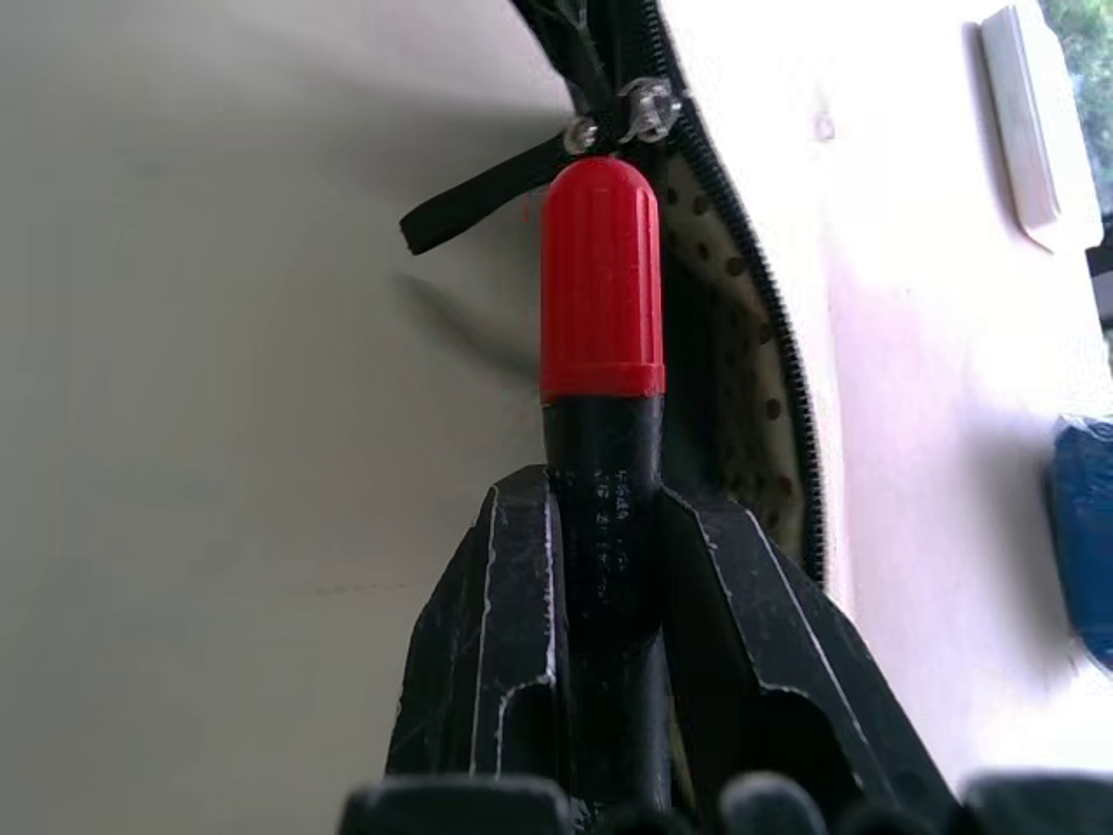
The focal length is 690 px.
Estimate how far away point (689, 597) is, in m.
0.08
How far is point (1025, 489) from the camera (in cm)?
39.0
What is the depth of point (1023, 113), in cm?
44.6
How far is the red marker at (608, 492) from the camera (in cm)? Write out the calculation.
Actual size ≈ 1.3 cm
Edges: (556, 493), (657, 492)
Size in the image = √((657 - 556)² + (493 - 492)²) = 101 px
Distance from the camera = focal length × actual size / size in the image = 690 × 1.3 / 101 = 8.9 cm
